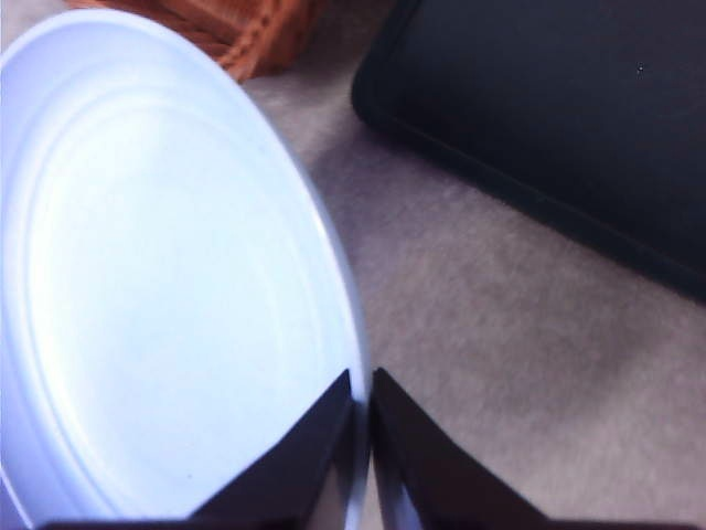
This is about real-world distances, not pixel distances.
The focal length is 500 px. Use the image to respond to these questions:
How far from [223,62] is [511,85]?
0.147 meters

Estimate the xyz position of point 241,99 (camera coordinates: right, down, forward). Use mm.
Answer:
(-28, -38, 116)

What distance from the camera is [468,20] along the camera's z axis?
26.9 centimetres

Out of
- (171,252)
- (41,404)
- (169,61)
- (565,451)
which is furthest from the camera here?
(565,451)

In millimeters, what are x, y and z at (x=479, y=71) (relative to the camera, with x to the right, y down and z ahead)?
(62, -101, 263)

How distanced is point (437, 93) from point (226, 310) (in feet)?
0.581

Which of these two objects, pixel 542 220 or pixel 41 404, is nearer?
pixel 41 404

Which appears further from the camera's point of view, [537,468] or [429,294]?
[429,294]

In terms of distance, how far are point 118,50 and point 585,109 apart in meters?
0.201

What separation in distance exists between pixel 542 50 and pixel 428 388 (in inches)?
7.10

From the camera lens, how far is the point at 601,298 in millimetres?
229

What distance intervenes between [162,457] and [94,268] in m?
0.074

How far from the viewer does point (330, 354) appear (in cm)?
13.3

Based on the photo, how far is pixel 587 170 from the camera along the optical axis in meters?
0.235

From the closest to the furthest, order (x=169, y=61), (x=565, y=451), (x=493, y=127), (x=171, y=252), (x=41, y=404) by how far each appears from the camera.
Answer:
1. (x=169, y=61)
2. (x=171, y=252)
3. (x=41, y=404)
4. (x=565, y=451)
5. (x=493, y=127)

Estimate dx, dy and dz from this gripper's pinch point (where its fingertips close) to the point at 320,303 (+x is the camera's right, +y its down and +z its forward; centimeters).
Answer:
(-1.2, -1.9, 1.5)

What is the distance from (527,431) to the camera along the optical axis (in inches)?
9.23

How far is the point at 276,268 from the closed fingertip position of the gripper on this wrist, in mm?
45

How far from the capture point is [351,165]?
29.0cm

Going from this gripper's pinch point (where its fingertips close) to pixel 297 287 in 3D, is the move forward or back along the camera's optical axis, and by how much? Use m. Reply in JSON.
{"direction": "forward", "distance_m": 0.020}

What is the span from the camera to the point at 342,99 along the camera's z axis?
0.975 feet

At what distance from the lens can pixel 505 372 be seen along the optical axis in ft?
0.793

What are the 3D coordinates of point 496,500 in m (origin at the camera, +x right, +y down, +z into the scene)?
(0.018, 0.032, 0.068)

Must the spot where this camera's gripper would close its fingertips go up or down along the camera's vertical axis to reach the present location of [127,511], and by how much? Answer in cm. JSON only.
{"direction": "down", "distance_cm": 5.9}

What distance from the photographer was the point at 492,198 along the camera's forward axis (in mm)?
255

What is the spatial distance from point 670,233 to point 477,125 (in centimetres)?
10.4
